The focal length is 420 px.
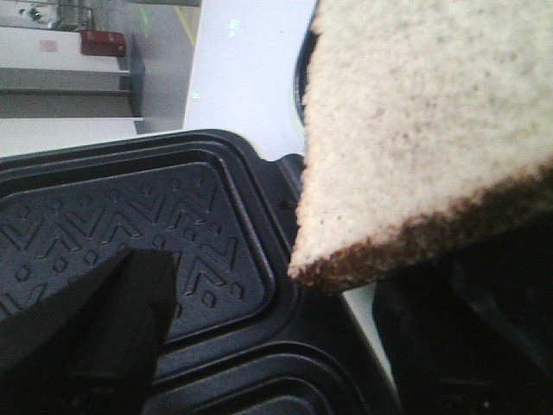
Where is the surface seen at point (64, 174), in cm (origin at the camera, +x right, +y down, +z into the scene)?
(-10.0, -0.7, 20.1)

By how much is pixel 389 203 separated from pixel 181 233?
0.120 m

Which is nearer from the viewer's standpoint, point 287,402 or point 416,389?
point 416,389

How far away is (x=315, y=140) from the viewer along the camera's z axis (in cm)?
10.9

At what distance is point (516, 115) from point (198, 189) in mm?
156

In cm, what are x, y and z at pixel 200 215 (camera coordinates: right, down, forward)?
(-3.5, 1.3, 19.6)

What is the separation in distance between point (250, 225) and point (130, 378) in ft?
0.371

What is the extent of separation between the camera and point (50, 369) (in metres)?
0.072

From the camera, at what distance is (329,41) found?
0.370ft

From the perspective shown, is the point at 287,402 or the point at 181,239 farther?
the point at 181,239

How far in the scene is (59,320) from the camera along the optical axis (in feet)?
0.251

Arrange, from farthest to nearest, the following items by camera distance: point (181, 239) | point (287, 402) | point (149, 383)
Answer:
1. point (181, 239)
2. point (287, 402)
3. point (149, 383)

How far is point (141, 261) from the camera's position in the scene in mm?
107

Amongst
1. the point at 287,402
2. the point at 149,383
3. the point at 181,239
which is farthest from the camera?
the point at 181,239

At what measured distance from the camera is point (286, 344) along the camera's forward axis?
154mm

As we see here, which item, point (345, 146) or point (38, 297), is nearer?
point (345, 146)

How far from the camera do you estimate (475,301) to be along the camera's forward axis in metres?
0.139

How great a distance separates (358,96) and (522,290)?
7.8cm

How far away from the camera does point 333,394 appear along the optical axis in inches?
5.66

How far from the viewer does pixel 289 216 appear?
19.4cm

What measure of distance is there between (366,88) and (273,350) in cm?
10.0

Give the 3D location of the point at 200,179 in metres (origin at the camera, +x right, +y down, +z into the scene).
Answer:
(-0.039, -0.004, 0.212)

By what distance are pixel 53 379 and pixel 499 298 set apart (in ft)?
0.401
